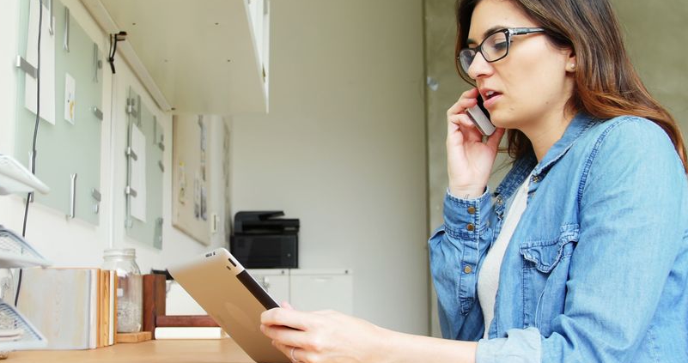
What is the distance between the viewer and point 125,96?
2267 mm

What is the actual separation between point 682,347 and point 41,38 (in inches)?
53.2

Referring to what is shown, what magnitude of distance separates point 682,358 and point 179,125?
2446mm

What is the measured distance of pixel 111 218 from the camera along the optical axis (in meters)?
2.12

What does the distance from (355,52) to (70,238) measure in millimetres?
4165

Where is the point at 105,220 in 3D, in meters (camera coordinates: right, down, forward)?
(-0.68, 0.11, 2.07)

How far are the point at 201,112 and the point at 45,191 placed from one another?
245 cm

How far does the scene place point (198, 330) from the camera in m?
1.82

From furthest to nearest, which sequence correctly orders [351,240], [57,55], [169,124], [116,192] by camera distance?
[351,240]
[169,124]
[116,192]
[57,55]

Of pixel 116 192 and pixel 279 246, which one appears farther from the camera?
pixel 279 246

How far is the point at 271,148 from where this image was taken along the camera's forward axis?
5.59 metres

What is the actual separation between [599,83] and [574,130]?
0.09 metres

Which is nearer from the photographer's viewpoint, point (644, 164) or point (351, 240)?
point (644, 164)

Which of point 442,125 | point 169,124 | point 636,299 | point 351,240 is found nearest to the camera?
point 636,299

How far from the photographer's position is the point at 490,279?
1.33 m

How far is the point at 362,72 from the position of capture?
568 centimetres

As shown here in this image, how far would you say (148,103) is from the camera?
2586mm

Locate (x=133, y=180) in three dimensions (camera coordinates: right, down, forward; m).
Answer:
(-0.68, 0.00, 2.34)

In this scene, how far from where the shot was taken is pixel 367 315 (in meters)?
5.38

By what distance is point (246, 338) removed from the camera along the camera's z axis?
3.68ft

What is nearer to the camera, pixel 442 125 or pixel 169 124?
pixel 169 124

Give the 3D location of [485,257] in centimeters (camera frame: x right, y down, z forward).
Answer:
(27, 15, 141)

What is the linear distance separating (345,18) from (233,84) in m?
3.29
